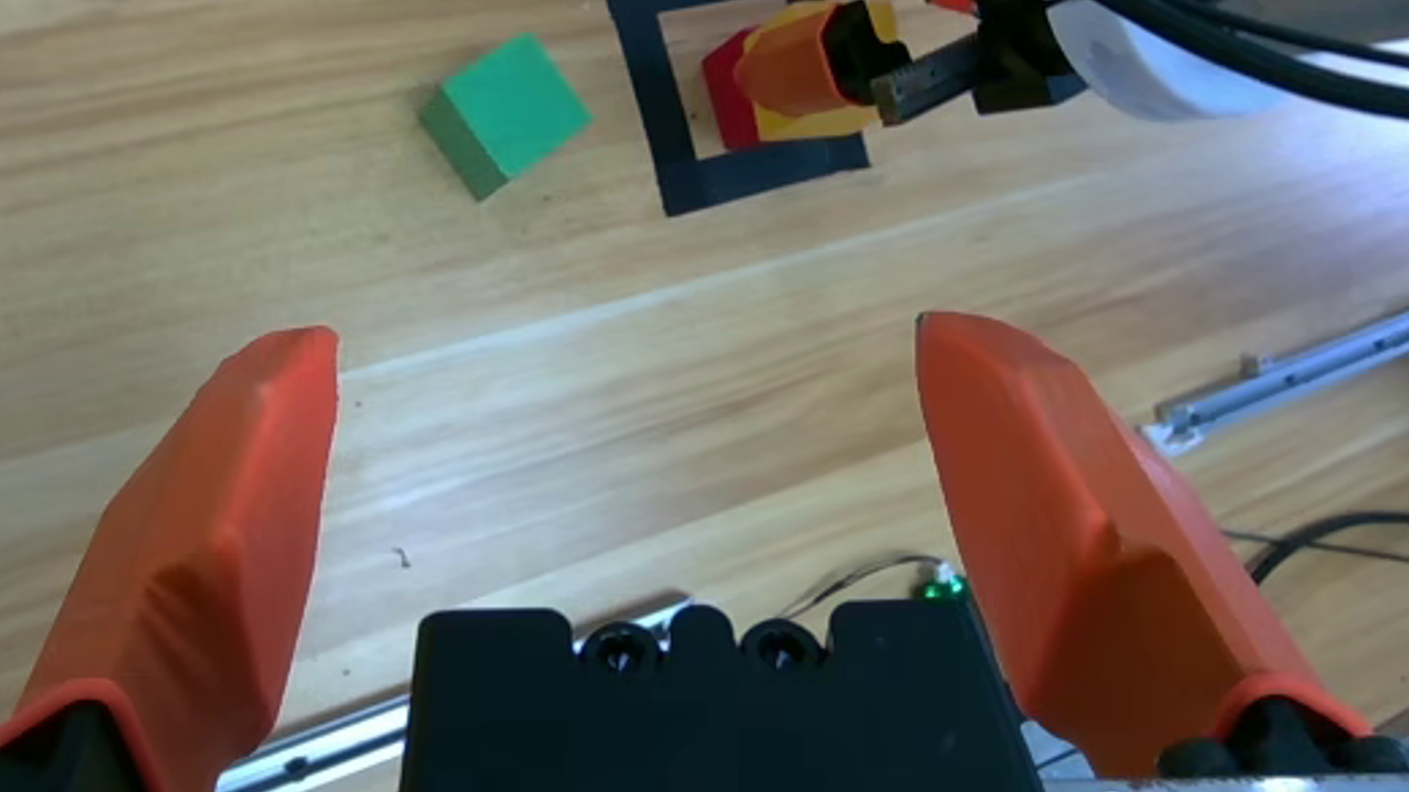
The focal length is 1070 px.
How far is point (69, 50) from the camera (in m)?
0.363
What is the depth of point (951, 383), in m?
0.124
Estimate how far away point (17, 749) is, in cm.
7.8
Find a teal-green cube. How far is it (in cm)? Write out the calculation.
Pixel: (500, 115)
Endpoints: (446, 154), (560, 74)
Size in pixels = √((560 − 446)² + (154 − 74)²) = 139 px
True size ≈ 5.0 cm
Distance = focal length × true size ÷ size in pixels = 1070 × 5.0 ÷ 139 = 38.5 cm
